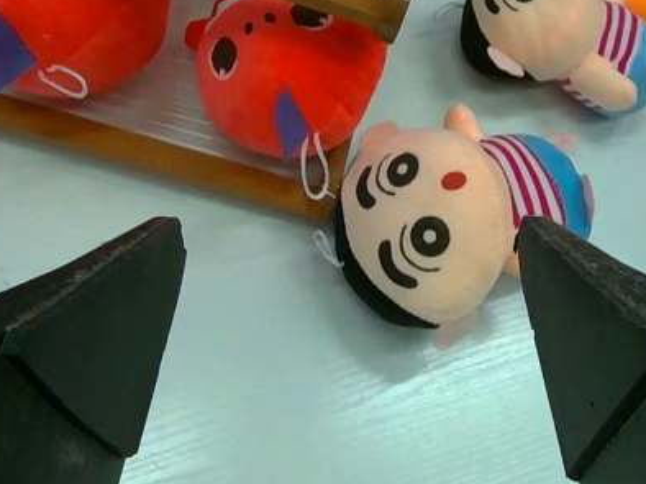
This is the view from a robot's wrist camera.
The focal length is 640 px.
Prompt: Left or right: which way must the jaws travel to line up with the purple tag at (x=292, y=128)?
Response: Left.

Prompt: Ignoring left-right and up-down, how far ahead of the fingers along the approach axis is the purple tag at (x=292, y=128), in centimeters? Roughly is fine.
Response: Approx. 14 cm.

